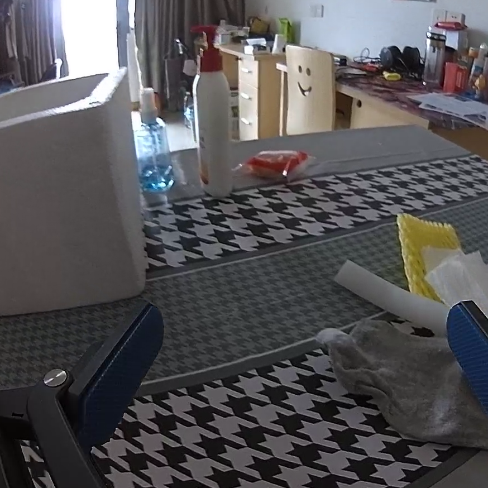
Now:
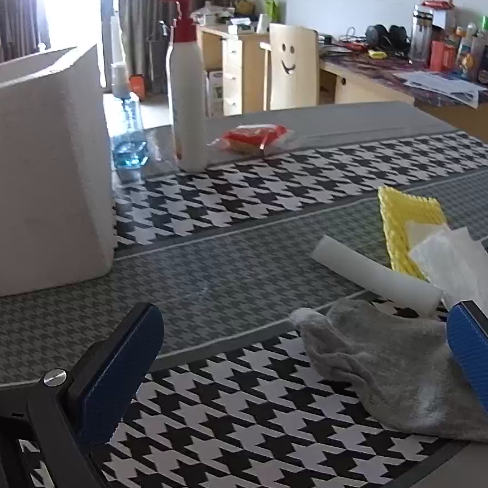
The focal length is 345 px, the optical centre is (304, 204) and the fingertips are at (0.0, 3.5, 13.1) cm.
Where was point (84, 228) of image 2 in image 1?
[119, 251]
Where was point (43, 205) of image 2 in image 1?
[80, 229]
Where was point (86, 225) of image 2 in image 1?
[121, 248]
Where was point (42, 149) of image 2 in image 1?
[81, 178]
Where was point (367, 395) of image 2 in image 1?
[387, 406]
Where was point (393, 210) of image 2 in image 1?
[411, 236]
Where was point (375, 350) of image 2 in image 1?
[395, 366]
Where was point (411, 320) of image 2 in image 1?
[427, 339]
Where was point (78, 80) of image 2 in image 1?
[115, 112]
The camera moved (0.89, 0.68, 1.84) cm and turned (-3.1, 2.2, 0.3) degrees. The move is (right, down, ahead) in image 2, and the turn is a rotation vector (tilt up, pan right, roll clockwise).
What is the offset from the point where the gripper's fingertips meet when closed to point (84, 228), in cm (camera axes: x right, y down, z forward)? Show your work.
In image 1: (119, 251)
Lens distortion: too large to triangulate
Depth ≈ 20.0 cm
Right of the camera ≈ -14.9 cm
Down from the camera ≈ 1.6 cm
Offset = (right, down, depth) - fingertips = (-14.9, 1.6, 20.0) - (0.0, 3.5, 13.1) = (-14.9, -1.9, 6.9) cm
Is that point where the fingertips would close? no
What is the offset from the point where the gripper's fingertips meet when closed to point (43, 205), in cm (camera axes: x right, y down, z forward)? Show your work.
In image 1: (80, 229)
Lens distortion: too large to triangulate
Depth ≈ 17.7 cm
Right of the camera ≈ -17.0 cm
Down from the camera ≈ 0.1 cm
Offset = (right, down, depth) - fingertips = (-17.0, 0.1, 17.7) - (0.0, 3.5, 13.1) = (-17.0, -3.4, 4.6) cm
Is that point where the fingertips would close? no
